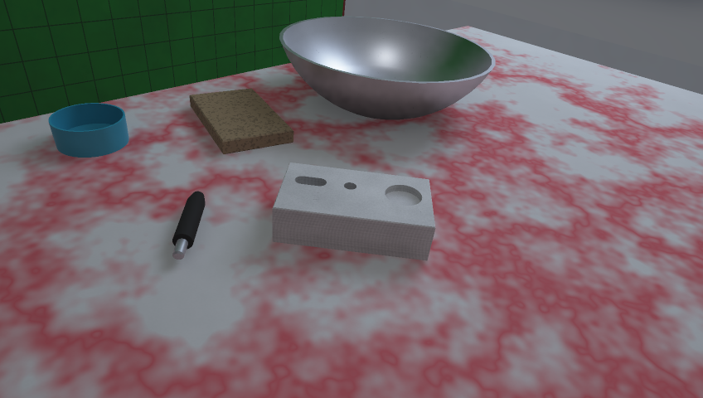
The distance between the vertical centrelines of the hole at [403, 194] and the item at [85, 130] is 0.21 m.
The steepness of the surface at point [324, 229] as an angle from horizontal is 90 degrees.
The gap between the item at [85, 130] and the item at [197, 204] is 0.08 m.
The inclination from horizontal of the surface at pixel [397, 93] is 62 degrees.
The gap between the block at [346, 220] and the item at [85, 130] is 0.12 m.
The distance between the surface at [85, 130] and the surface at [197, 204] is 0.13 m.
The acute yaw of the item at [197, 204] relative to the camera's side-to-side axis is 85 degrees.
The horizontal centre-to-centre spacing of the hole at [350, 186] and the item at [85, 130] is 0.18 m.
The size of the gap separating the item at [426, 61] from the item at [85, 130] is 0.13 m.
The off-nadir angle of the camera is 56 degrees.
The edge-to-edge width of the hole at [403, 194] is 0.02 m.
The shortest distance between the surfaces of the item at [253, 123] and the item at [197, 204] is 0.06 m.
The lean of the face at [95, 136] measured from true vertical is 1 degree.
